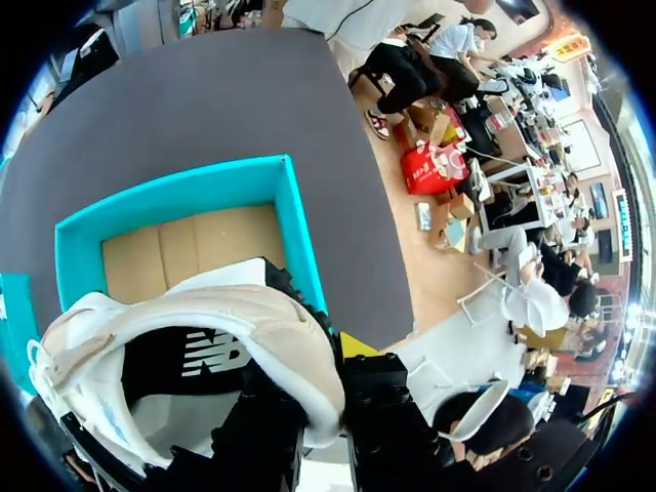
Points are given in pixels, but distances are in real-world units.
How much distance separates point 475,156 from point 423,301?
1.383m

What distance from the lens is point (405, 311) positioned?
43.2 centimetres

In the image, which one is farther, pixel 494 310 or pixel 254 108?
pixel 494 310

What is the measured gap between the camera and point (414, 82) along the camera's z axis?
0.937m

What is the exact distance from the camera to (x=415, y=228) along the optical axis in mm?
1410

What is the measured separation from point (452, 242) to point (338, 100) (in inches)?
49.54

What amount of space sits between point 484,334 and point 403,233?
4.926 feet

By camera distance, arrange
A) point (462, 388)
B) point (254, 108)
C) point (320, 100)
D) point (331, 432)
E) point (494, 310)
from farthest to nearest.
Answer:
point (494, 310), point (462, 388), point (320, 100), point (254, 108), point (331, 432)

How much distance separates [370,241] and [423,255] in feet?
3.812

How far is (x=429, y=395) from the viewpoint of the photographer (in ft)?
4.360

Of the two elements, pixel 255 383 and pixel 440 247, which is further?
pixel 440 247

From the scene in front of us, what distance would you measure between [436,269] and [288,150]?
4.659 ft

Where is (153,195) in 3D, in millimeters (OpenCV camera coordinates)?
(-211, -68, 197)

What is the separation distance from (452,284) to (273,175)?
5.519 ft

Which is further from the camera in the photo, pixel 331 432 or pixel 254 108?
pixel 254 108

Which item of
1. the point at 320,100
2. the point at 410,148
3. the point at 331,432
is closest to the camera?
the point at 331,432

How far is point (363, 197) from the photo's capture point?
1.387 ft

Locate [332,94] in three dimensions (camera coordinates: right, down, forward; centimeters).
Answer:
(1.7, -38.3, 43.2)

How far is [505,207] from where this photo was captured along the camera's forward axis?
4.595ft

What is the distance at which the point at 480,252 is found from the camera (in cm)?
169.1

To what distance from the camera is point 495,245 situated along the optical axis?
1.408 meters

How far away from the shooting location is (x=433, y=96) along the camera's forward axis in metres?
1.655

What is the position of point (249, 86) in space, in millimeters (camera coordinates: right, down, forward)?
(-173, -374, 366)
